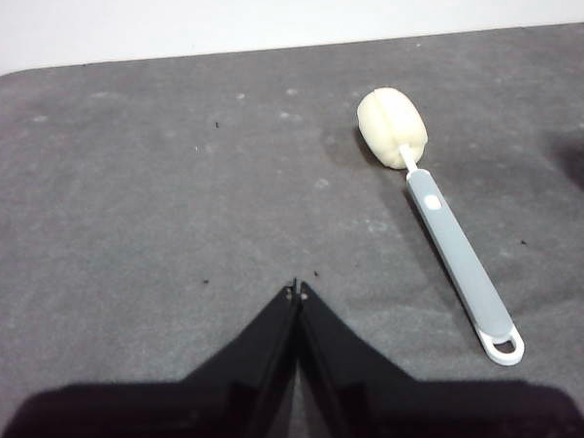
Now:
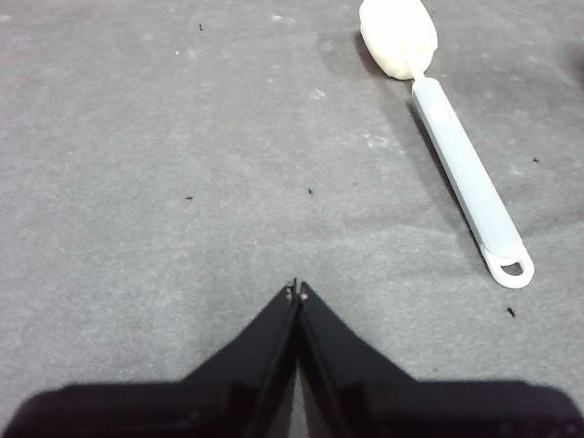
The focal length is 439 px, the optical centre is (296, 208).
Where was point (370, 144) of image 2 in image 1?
[370, 228]
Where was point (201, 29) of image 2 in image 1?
[217, 126]
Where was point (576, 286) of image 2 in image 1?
[566, 363]
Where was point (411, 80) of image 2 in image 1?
[405, 169]
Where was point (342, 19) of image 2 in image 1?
[343, 116]
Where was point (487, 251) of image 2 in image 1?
[480, 329]
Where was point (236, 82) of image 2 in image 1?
[248, 173]
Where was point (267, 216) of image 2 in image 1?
hidden
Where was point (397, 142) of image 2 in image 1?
[395, 226]
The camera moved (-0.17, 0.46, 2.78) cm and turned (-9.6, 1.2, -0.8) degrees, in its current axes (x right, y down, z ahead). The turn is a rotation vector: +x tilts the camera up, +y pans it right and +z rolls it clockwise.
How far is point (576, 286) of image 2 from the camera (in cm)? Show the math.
Same point in image 1: (566, 363)
Lens distortion: small
Corrected for the turn = (566, 363) rotated by (9.6, -1.2, 0.8) degrees = (541, 286)
Shift in x = 541 - 576 = -35 px
Pixels from centre = 541 - 296 = 245 px
Depth = (focal length · move right - pixels from centre · move ahead) / shift = (439 · (-0.17) - 245 · 2.78) / (-35) = (-74.63 - 681.1) / (-35) = -755.73 / (-35) = 21.6 cm
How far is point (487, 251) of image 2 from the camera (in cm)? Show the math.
Same point in image 1: (480, 329)
Lens distortion: small
Corrected for the turn = (480, 329) rotated by (9.6, -1.2, 0.8) degrees = (463, 254)
Shift in x = 463 - 487 = -24 px
Pixels from centre = 463 - 296 = 167 px
Depth = (focal length · move right - pixels from centre · move ahead) / shift = (439 · (-0.17) - 167 · 2.78) / (-24) = (-74.63 - 464.26) / (-24) = -538.89 / (-24) = 22.5 cm
